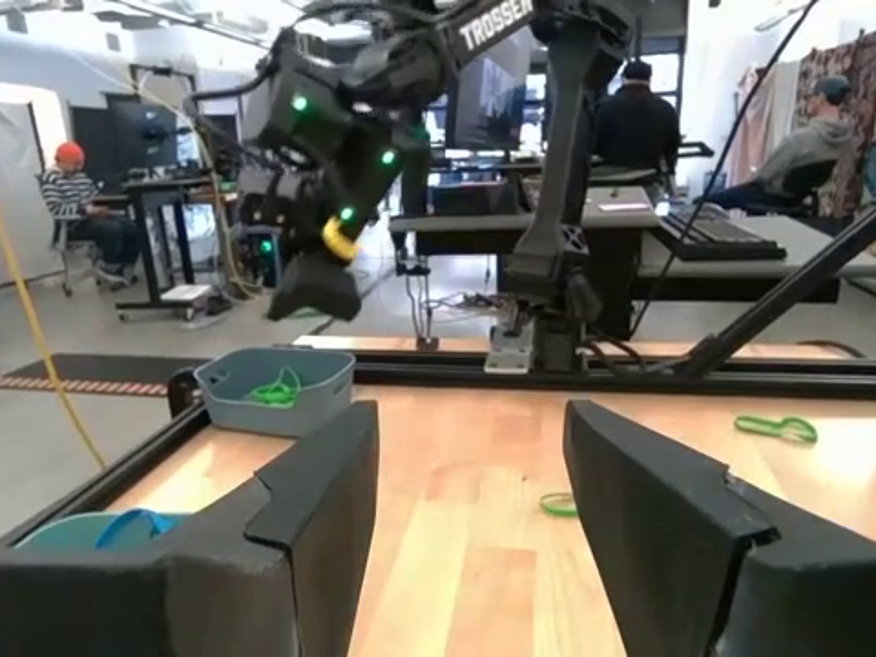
- L/R offset from the jaws to the teal basket at (126,530) (centimeters; count right as positive): -18.9
- the teal basket at (126,530) vertical misalignment, end effector frame (centimeters; count down as positive): +17.8
- the teal basket at (126,530) ahead of fingertips along the approach axis (centimeters): 19.7
